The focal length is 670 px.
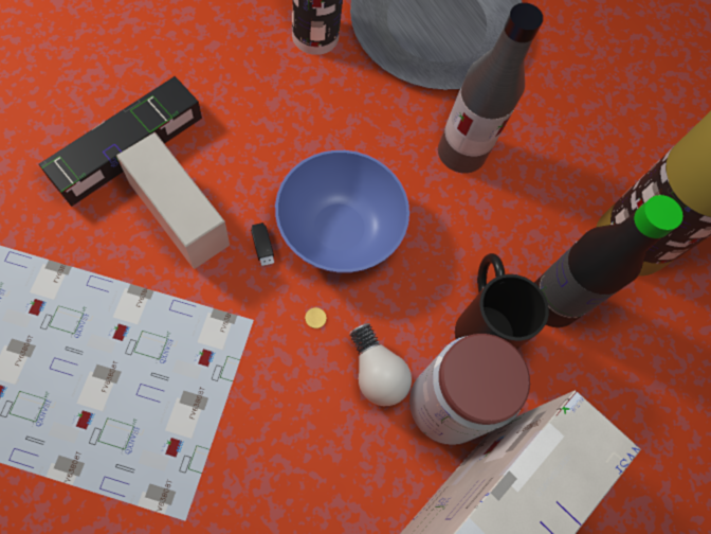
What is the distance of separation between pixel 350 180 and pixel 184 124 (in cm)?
20.8

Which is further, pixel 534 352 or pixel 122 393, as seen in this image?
pixel 534 352

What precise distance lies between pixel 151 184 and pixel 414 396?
34.6cm

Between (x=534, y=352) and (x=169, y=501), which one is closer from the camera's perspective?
(x=169, y=501)

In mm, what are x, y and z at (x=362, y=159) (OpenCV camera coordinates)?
(7, -119, 741)

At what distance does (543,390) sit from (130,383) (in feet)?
1.42

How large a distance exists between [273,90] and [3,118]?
0.32 m

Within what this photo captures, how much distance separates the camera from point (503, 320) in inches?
28.93

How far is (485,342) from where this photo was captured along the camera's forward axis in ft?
1.89

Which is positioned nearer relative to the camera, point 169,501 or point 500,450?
point 500,450

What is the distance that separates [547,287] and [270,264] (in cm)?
29.4

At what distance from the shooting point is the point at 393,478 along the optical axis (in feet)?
2.19

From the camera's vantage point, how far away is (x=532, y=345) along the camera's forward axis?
0.73m

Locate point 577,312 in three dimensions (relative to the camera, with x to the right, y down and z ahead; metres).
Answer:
(0.224, 0.045, 0.687)

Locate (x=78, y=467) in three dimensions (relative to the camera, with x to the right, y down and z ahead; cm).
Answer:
(-27.2, 19.7, 64.2)

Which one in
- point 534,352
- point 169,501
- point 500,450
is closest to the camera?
point 500,450

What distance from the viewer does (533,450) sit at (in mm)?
484

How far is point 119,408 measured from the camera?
0.67 metres

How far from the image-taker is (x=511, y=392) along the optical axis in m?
0.56

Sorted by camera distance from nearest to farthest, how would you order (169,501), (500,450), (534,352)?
(500,450)
(169,501)
(534,352)

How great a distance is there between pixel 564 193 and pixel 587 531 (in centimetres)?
37.3

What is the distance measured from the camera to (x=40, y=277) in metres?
0.70

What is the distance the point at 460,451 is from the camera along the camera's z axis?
2.246ft
